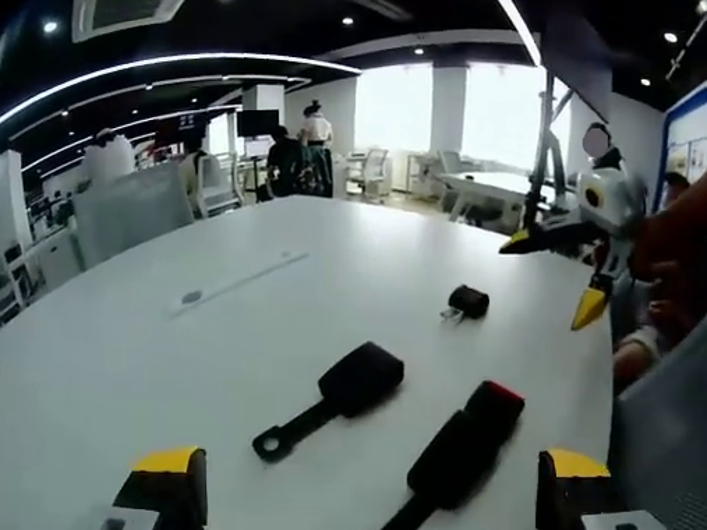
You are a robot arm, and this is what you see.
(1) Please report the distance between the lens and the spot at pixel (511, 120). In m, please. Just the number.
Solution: 3.517
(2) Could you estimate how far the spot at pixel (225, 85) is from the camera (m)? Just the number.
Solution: 5.106
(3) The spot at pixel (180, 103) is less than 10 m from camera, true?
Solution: yes
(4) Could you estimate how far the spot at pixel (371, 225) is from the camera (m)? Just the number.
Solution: 0.772
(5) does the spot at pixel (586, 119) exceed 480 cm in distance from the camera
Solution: no
